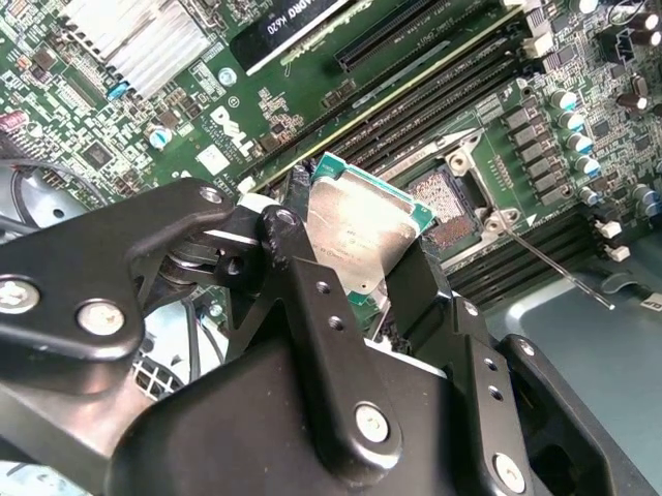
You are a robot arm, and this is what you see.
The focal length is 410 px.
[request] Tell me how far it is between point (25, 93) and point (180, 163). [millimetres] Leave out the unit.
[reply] 74
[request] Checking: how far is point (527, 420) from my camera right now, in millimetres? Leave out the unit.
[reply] 104
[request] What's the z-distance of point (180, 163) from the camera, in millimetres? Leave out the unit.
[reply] 209
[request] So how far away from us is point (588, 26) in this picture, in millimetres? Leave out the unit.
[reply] 185
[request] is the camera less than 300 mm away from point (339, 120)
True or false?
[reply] True
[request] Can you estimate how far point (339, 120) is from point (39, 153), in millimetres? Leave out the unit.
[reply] 151
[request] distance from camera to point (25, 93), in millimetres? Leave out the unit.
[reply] 188
